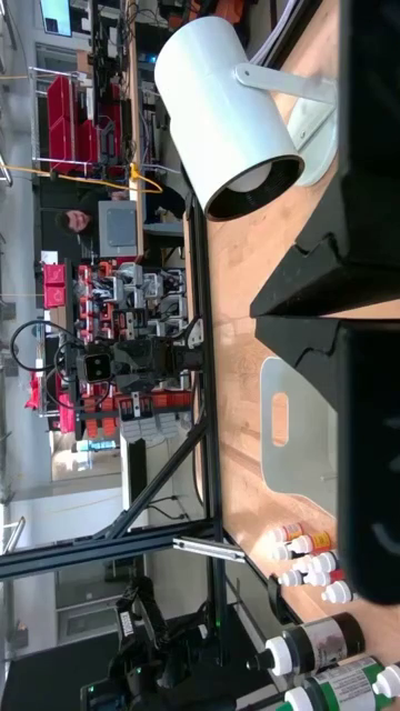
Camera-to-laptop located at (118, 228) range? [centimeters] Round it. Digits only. 220
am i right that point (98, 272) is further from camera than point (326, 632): yes
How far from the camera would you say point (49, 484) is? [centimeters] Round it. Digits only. 442
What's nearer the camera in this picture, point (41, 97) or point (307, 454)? point (307, 454)
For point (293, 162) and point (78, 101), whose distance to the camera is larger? point (78, 101)
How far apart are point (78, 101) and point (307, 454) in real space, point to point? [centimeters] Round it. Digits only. 436
